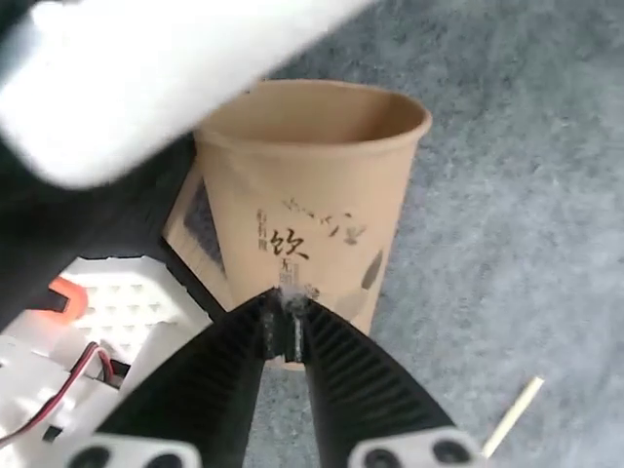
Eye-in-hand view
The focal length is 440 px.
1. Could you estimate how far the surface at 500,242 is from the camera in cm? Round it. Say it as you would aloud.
twenty-one centimetres
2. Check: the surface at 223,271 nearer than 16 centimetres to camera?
nope
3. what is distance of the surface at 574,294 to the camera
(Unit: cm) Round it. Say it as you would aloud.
twenty-two centimetres
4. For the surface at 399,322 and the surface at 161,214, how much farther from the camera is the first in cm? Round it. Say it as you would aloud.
three centimetres
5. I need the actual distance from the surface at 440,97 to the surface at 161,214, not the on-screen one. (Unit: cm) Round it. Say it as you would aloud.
twelve centimetres
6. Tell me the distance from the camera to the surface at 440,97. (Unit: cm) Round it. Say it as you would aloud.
eighteen centimetres
